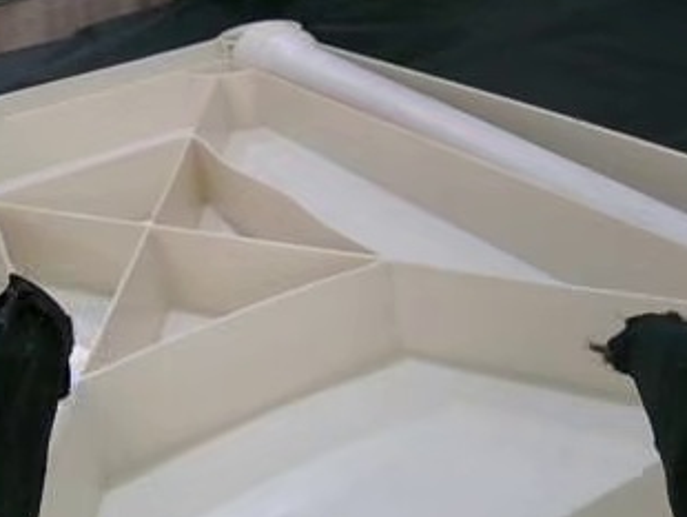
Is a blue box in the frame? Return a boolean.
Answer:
False
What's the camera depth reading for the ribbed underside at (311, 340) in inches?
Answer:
~11.6 inches
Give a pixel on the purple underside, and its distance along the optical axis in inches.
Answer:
No purple underside in view, so I can't say.
